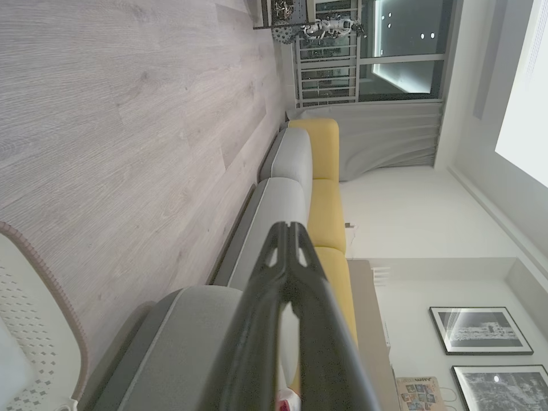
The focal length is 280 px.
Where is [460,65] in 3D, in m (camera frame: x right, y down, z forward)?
(2.264, -1.699, 3.117)

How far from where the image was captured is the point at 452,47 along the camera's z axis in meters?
3.108

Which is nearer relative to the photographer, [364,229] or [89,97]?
[89,97]

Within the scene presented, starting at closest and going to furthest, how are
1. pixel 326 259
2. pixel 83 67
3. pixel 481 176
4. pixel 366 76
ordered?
pixel 83 67 < pixel 326 259 < pixel 481 176 < pixel 366 76

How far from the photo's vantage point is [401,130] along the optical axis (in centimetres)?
351.8

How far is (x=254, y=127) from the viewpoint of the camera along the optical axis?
1.985 meters

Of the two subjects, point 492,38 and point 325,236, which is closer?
point 325,236

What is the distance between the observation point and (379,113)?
3.480 m

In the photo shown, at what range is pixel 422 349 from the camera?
6.353 ft

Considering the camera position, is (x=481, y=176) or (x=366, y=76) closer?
(x=481, y=176)

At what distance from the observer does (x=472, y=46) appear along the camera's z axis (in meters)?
3.002

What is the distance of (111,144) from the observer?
26.56 inches

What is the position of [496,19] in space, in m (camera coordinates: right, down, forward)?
(2.541, -2.135, 2.825)

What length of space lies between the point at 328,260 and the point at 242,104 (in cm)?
121.4

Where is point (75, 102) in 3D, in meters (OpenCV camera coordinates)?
(-0.404, -0.210, 0.577)

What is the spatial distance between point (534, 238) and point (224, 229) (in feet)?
9.359

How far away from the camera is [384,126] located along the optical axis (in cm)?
351.8

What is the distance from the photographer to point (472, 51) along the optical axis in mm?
3024

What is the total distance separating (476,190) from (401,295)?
1.791 m

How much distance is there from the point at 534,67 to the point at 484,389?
287.5cm

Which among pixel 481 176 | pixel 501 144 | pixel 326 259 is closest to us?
pixel 326 259

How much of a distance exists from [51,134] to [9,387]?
407 mm

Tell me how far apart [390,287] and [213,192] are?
1913 millimetres
